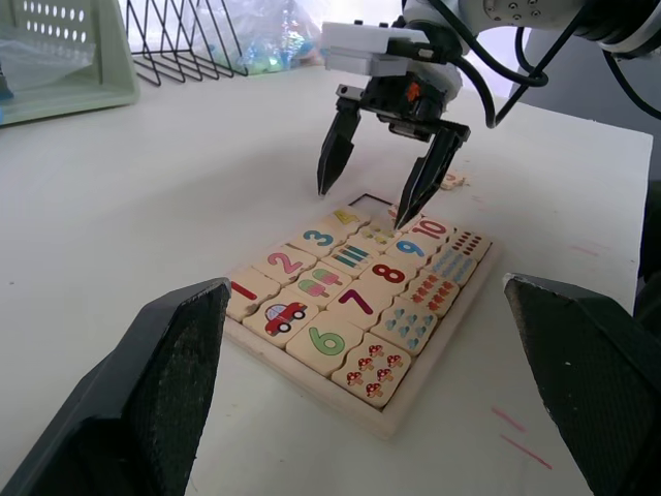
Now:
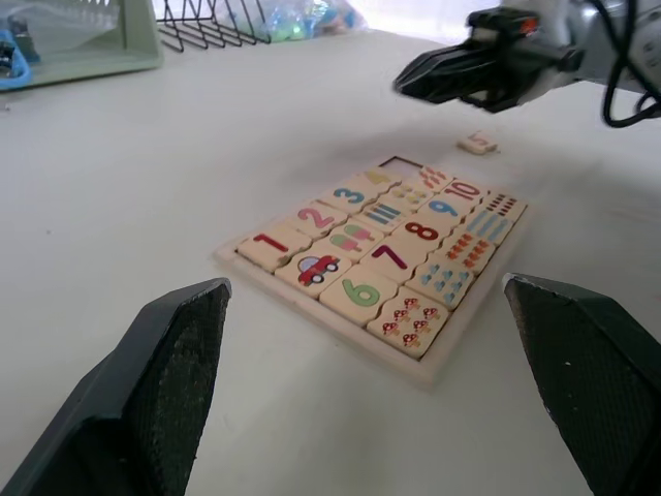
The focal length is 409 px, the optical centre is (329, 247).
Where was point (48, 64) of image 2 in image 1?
[21, 102]
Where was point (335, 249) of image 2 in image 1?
[302, 295]
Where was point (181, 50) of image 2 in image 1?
[158, 83]
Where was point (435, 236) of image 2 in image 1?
[401, 278]
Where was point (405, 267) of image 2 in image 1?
[371, 312]
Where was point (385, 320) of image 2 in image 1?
[350, 370]
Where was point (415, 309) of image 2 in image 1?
[379, 357]
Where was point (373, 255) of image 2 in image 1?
[340, 301]
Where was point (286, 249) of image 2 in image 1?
[254, 297]
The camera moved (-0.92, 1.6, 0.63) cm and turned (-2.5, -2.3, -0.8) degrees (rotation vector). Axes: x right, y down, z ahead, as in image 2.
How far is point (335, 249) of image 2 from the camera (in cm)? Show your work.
Same point in image 1: (302, 295)
Lens distortion: small
Corrected for the turn = (302, 295) rotated by (2.5, 2.3, 0.8) degrees = (318, 277)
Shift in y = 277 − 249 = 28 px
Pixels from centre = 277 − 247 = 30 px
Depth = (focal length × move down − pixels from centre × move ahead) / shift = (409 × 1.6 − 30 × 0.63) / 28 = (654.4 − 18.9) / 28 = 635.5 / 28 = 22.7 cm
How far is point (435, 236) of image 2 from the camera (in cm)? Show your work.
Same point in image 1: (401, 278)
Lens distortion: small
Corrected for the turn = (401, 278) rotated by (2.5, 2.3, 0.8) degrees = (418, 261)
Shift in y = 261 − 236 = 25 px
Pixels from centre = 261 − 247 = 14 px
Depth = (focal length × move down − pixels from centre × move ahead) / shift = (409 × 1.6 − 14 × 0.63) / 25 = (654.4 − 8.82) / 25 = 645.58 / 25 = 25.8 cm
